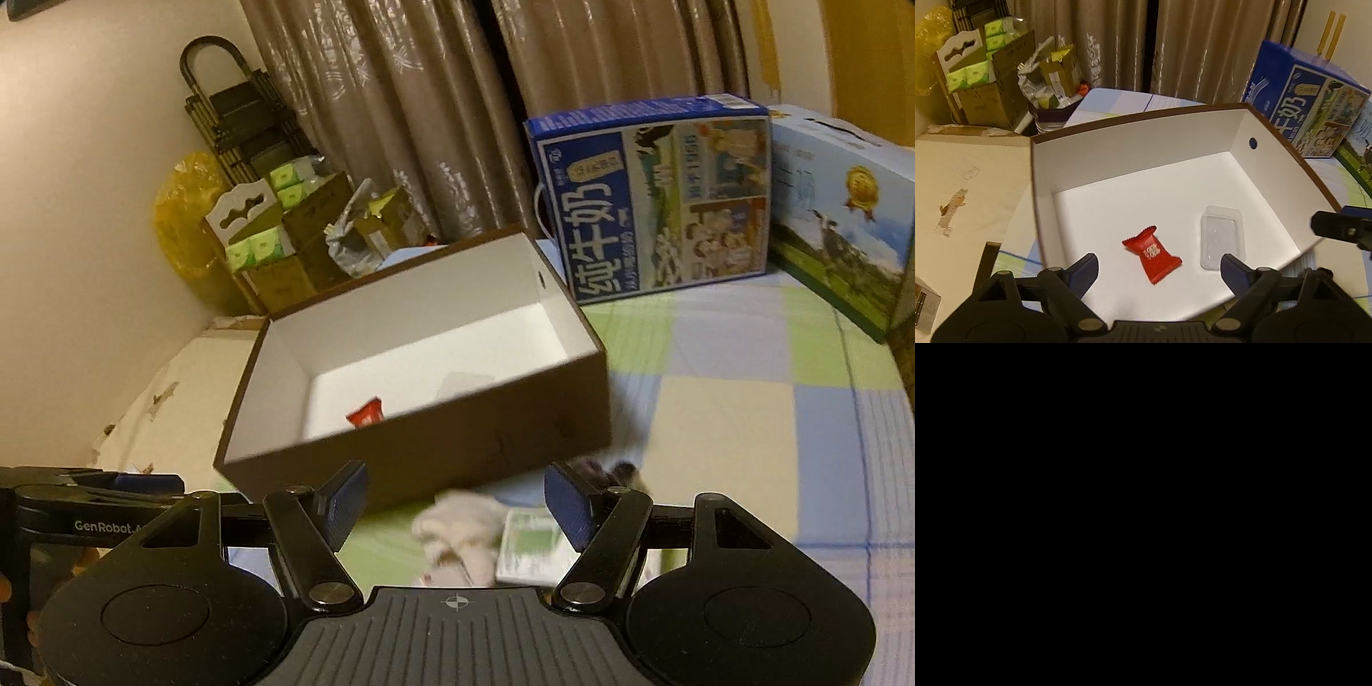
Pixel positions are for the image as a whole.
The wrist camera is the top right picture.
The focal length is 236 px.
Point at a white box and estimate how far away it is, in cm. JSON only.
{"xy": [1140, 148], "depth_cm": 34.9}
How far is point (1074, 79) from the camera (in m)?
0.90
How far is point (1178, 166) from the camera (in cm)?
41.1
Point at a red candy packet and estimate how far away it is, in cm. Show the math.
Pixel: (1152, 256)
Edges: (1138, 234), (1167, 274)
Size in the image = √((1167 - 1138)² + (274 - 234)²) = 49 px
True size ≈ 6.4 cm
Depth = focal length · true size / size in the image = 236 · 6.4 / 49 = 30.8 cm
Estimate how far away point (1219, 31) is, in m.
1.06
